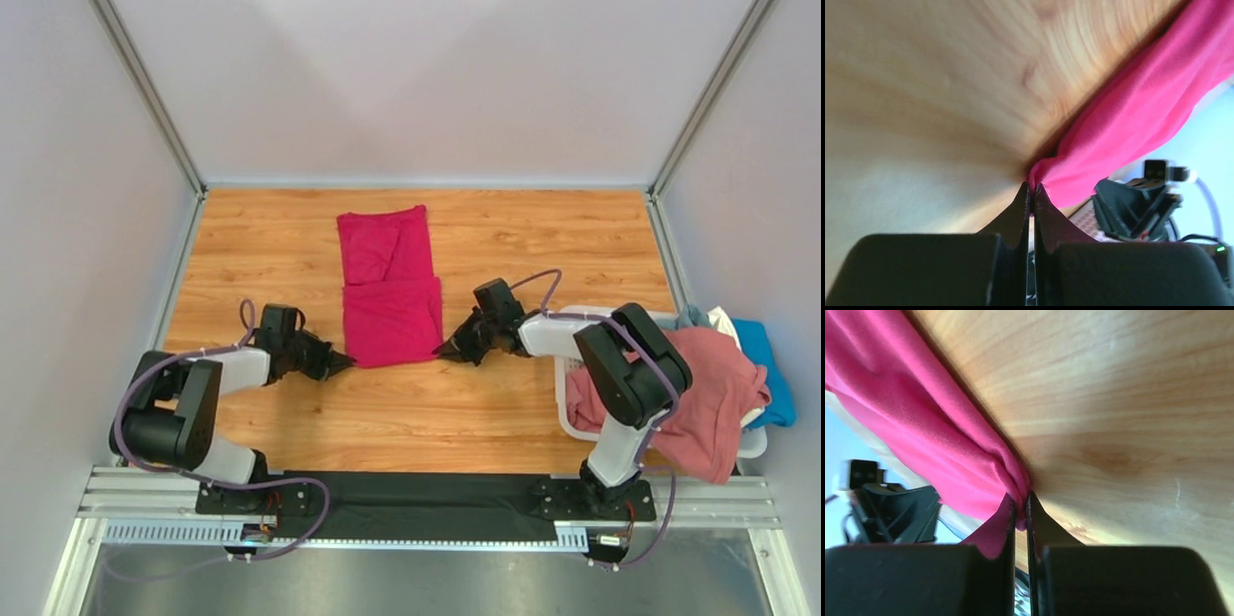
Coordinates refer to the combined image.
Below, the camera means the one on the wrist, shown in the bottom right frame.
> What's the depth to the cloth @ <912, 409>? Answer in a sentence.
The cloth @ <912, 409> sits 13.0 cm from the camera.
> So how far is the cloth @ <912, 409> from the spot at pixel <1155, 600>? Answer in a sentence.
Between the cloth @ <912, 409> and the spot at pixel <1155, 600>, the distance is 13.1 cm.
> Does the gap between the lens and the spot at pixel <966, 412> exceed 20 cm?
nope
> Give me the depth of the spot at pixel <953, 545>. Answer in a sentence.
The camera depth at the spot at pixel <953, 545> is 3.4 cm.
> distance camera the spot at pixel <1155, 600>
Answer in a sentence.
The camera sees the spot at pixel <1155, 600> at a depth of 3.0 cm.
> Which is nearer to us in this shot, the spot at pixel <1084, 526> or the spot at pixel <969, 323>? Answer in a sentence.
Comparing the spot at pixel <1084, 526> and the spot at pixel <969, 323>, the smaller distance from the camera belongs to the spot at pixel <969, 323>.
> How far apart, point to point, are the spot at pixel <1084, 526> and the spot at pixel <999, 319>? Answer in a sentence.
Measured point to point, the spot at pixel <1084, 526> and the spot at pixel <999, 319> are 10.5 cm apart.
